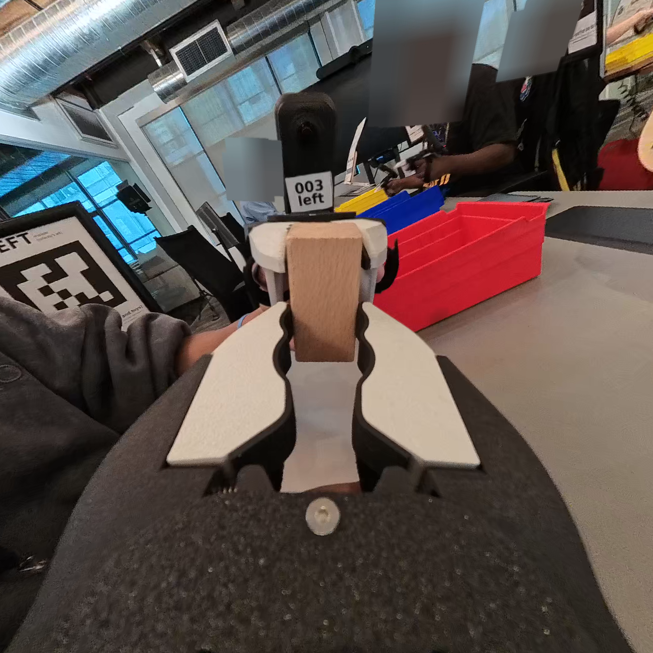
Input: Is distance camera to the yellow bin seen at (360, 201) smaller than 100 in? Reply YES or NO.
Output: YES
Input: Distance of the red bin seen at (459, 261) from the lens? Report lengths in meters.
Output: 0.368
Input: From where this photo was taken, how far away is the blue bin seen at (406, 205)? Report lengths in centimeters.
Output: 93.7
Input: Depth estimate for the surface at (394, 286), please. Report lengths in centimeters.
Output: 36.9
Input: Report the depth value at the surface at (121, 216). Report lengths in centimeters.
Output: 436.3
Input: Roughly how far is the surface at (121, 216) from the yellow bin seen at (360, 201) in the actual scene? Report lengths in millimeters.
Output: 4690
